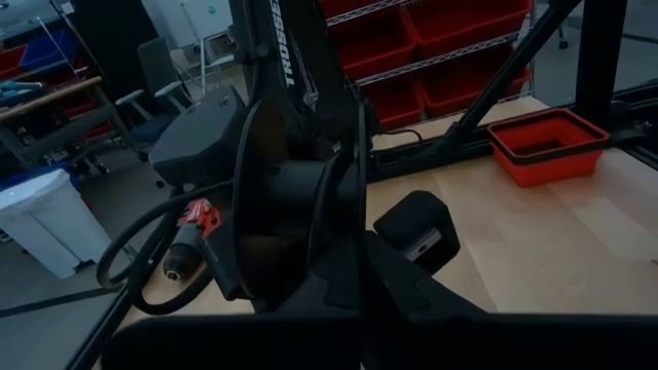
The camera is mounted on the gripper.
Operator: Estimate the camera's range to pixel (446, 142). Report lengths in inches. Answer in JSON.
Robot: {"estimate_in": 21.4}
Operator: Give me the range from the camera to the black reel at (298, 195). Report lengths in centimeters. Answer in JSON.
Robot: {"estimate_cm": 12.1}
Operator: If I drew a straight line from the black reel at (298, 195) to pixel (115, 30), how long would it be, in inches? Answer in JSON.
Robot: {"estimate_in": 176.3}
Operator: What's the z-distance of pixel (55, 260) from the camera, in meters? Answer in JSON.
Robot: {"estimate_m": 2.081}
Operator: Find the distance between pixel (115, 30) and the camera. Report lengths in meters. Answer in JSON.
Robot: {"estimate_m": 3.554}
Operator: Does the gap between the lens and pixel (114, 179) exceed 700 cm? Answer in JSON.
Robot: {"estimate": false}
